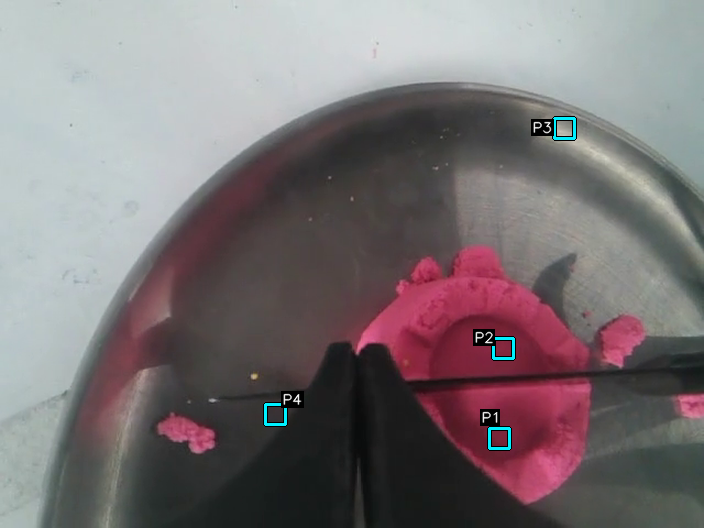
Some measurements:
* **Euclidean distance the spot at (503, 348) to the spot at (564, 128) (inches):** 3.8
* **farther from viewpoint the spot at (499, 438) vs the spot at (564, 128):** spot at (564, 128)
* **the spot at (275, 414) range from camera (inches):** 6.0
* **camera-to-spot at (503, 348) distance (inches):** 6.1
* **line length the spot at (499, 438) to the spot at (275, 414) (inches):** 2.4
